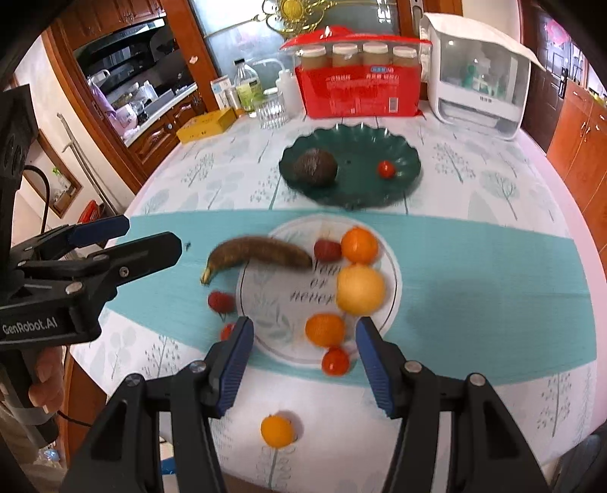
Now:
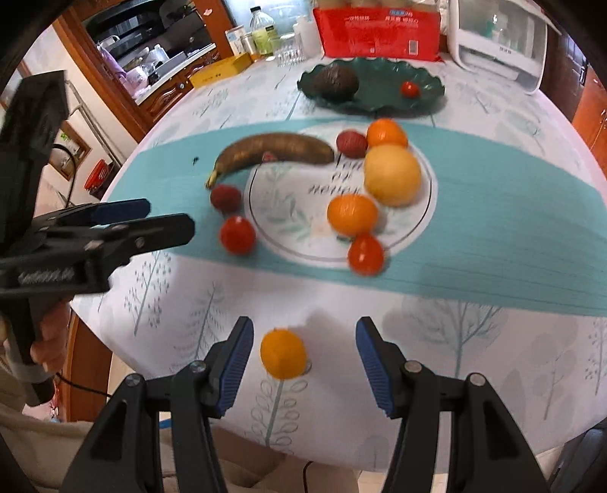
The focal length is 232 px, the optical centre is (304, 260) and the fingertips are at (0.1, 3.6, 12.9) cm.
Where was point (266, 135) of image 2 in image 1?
[252, 240]
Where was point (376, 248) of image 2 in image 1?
[344, 356]
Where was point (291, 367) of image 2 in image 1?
[283, 441]
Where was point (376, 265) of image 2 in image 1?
[343, 369]
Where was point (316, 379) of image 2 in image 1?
[302, 444]
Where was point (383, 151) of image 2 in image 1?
[352, 274]
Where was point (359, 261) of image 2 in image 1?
[329, 369]
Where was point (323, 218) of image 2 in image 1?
[303, 328]
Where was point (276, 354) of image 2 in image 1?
[271, 433]
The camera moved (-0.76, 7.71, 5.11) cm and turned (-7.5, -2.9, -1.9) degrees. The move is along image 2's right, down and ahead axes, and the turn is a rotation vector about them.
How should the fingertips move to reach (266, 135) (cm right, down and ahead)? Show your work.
Same point in image 1: (252, 240)
Lens distortion: too large to triangulate
Depth by eye ≈ 23.2 cm
Right of the camera ≈ -4.3 cm
Down from the camera ≈ -14.1 cm
Offset = (right, down, depth) - fingertips = (-4.3, -14.1, 23.2) - (0.1, 3.6, 12.9) = (-4.4, -17.7, 10.3) cm
Between the fingers? no
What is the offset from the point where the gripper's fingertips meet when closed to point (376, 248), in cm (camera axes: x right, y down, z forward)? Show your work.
Same point in image 1: (344, 356)
Lens distortion: too large to triangulate
Depth by eye ≈ 16.3 cm
Right of the camera ≈ 5.3 cm
Down from the camera ≈ -0.9 cm
Offset = (right, down, depth) - fingertips = (5.3, -0.9, 16.3) - (0.1, 3.6, 12.9) = (5.2, -4.5, 3.4) cm
Between the fingers? no
